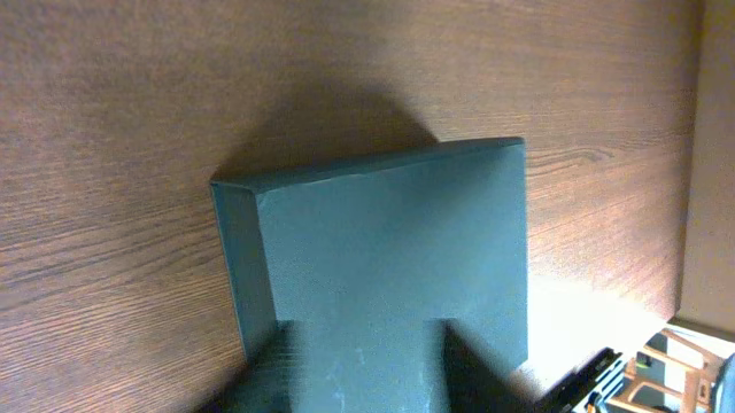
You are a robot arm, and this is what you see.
Operator: What is the true 3D distance from the surface at [91, 204] to the surface at [141, 20]?
Robot: roughly 10.4 centimeters
Operator: Which of the surface at [490, 314] and the surface at [532, 230] is at the greater distance from the camera?
Robot: I'd go with the surface at [532, 230].
Operator: For this image, is the camera closer to the surface at [457, 79] or not, when compared with the surface at [579, 223]? Return a boolean.
Robot: true
Operator: Tell me the distance between the camera and the surface at [141, 20].
Robot: 20.1 centimeters or so.
Operator: How far off is the surface at [97, 209] from whoever took this picture?
Robot: Estimated at 19.8 centimeters.
Operator: How far is the surface at [91, 204] from me, looking through this camera?
Robot: The surface at [91, 204] sits about 19.6 centimeters away.
